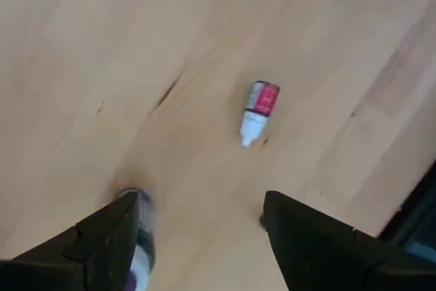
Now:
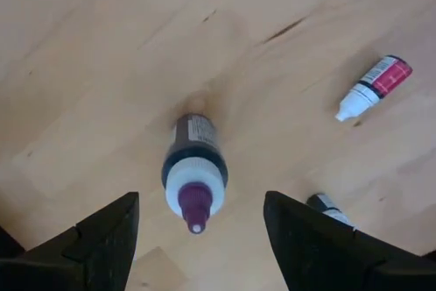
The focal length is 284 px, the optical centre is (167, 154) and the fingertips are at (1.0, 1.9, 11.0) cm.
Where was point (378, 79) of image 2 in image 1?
[257, 103]
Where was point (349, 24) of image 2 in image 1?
[216, 69]
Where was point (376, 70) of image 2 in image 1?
[252, 97]
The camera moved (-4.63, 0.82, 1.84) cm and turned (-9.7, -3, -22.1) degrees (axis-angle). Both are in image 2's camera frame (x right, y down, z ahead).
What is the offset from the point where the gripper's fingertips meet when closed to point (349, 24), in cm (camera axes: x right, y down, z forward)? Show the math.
In image 1: (216, 69)
Lens distortion: small
Corrected for the turn = (216, 69) rotated by (9.7, 3, 22.1) degrees = (275, 43)
Parallax in x = 275 − 349 = -74 px
Pixels from centre = 275 − 167 = 108 px
Depth = (focal length × move right − pixels from centre × move ahead) ÷ parallax = (284 × (-4.63) − 108 × 1.84) ÷ (-74) = (-1314.92 − 198.72) ÷ (-74) = -1513.64 ÷ (-74) = 20.5 cm
Right of the camera ≈ 13.4 cm
Down from the camera ≈ -9.4 cm
Offset = (right, down, depth) − fingertips = (13.4, -9.4, 20.5) − (1.0, 1.9, 11.0) = (12.4, -11.3, 9.5) cm
Between the fingers? no
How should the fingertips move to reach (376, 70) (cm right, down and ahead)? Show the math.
In image 1: (252, 97)
Lens distortion: small
Corrected for the turn = (252, 97) rotated by (9.7, 3, 22.1) degrees = (298, 87)
Parallax in x = 298 − 376 = -78 px
Pixels from centre = 298 − 167 = 131 px
Depth = (focal length × move right − pixels from centre × move ahead) ÷ parallax = (284 × (-4.63) − 131 × 1.84) ÷ (-78) = (-1314.92 − 241.04) ÷ (-78) = -1555.96 ÷ (-78) = 19.9 cm
Right of the camera ≈ 14.8 cm
Down from the camera ≈ -5.9 cm
Offset = (right, down, depth) − fingertips = (14.8, -5.9, 19.9) − (1.0, 1.9, 11.0) = (13.8, -7.8, 8.9) cm
Between the fingers? no
